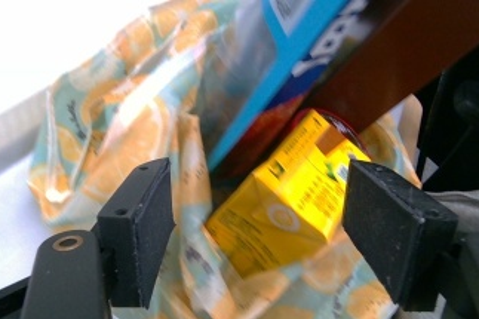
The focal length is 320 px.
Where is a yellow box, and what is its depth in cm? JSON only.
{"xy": [283, 201], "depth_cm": 12.8}
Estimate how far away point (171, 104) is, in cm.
14.8
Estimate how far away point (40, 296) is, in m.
0.056
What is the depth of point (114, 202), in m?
0.080
